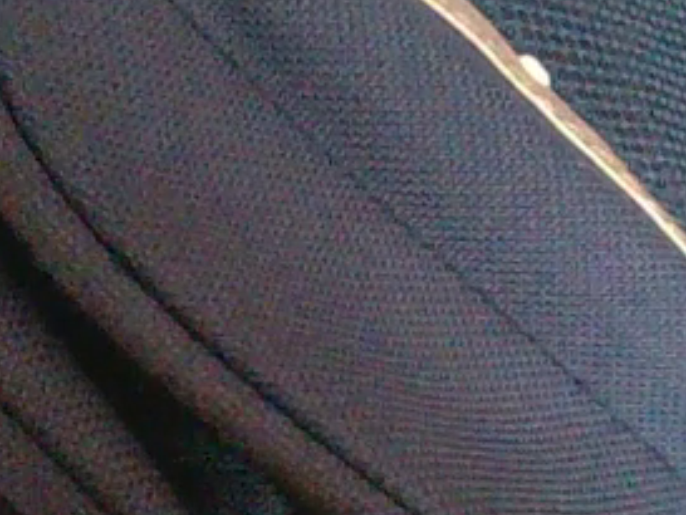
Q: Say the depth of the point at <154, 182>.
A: ~7.8 centimetres
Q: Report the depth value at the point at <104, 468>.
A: ~7.3 centimetres
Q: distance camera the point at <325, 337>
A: ~8.2 centimetres
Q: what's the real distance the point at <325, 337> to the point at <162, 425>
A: ~1.6 centimetres
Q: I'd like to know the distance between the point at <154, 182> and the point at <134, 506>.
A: ~2.5 centimetres
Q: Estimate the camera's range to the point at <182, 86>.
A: ~7.9 centimetres
